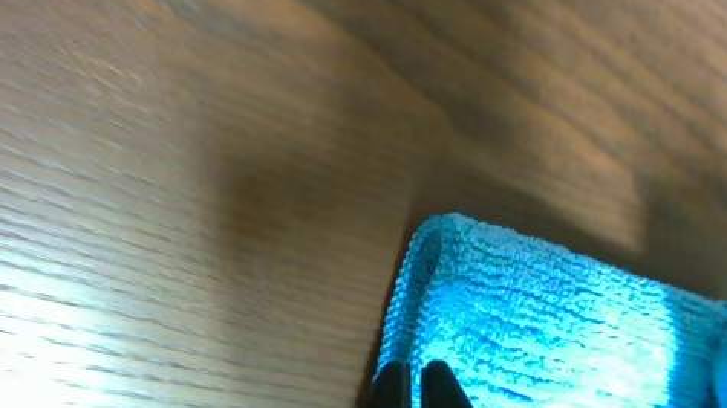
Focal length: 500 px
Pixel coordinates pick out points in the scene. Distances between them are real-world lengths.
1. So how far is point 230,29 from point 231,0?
approx 0.8 cm
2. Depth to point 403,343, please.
I'd say 14.9 cm.
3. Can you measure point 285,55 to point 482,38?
6.3 cm or so.
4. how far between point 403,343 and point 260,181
I get 6.3 cm.
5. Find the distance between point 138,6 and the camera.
It's about 12.7 cm away.
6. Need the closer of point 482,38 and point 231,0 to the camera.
It's point 231,0.
